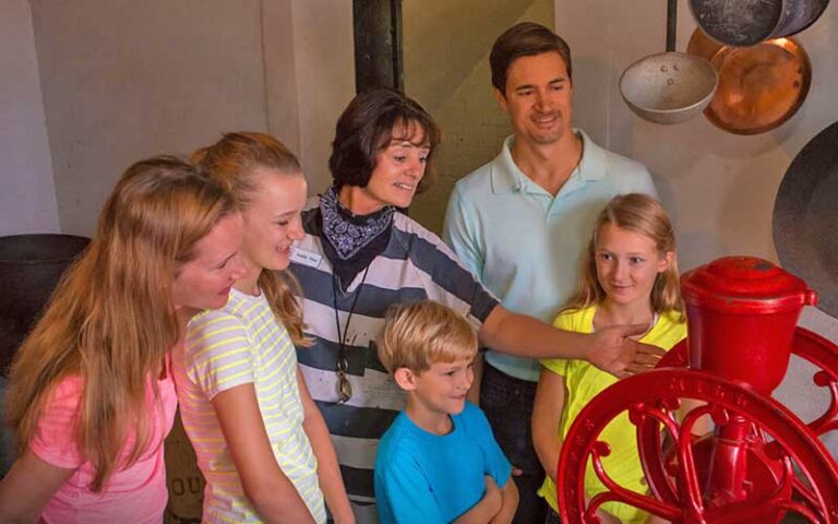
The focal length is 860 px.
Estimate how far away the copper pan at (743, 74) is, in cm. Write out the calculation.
Edges: (686, 51), (806, 51)
Actual size ≈ 28.9 cm
Size in pixels = 806 − 686 = 120 px
Depth = focal length × actual size / size in pixels = 860 × 28.9 / 120 = 207.1 cm
